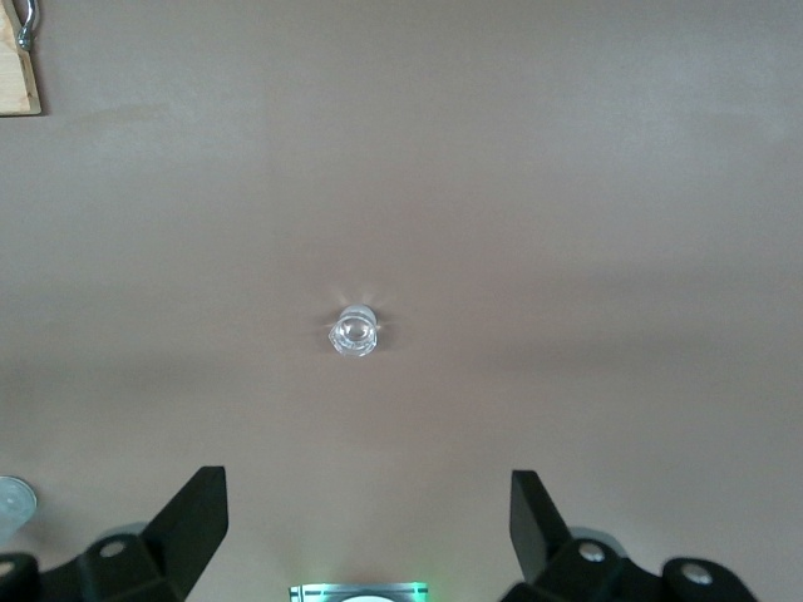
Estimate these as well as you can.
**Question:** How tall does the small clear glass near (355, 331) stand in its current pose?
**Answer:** 5 centimetres

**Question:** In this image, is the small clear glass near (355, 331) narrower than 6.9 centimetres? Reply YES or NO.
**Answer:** YES

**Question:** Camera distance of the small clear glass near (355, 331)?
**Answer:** 56 centimetres

